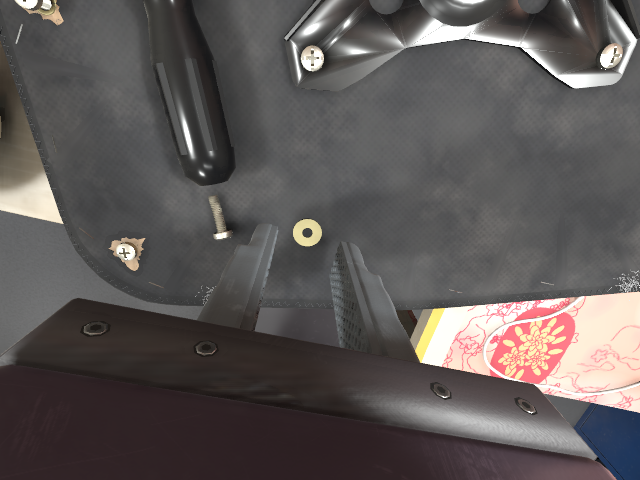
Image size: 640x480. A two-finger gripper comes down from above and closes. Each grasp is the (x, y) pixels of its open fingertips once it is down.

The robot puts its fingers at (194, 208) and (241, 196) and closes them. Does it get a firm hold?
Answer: No

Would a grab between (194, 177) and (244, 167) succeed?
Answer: No

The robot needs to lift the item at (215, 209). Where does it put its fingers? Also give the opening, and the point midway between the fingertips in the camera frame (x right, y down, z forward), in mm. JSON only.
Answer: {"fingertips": [[178, 208], [262, 241]], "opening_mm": 53, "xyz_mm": [-60, -9, 198]}

